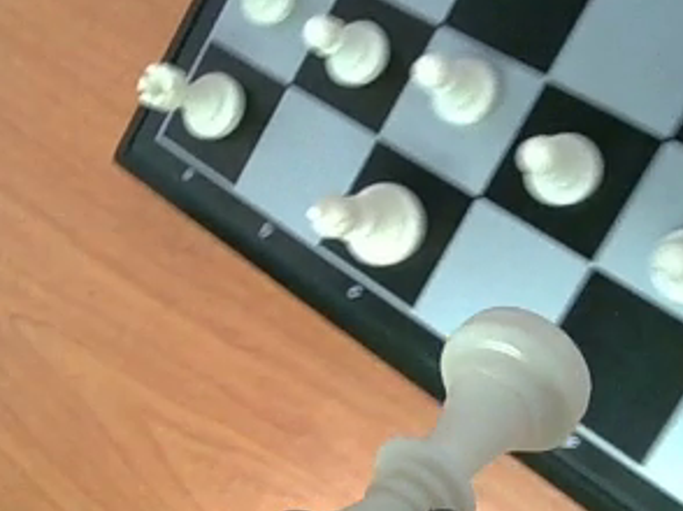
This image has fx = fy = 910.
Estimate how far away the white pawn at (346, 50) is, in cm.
22.8
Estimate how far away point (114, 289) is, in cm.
28.6
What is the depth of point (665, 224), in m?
0.20
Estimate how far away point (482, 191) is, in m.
0.21
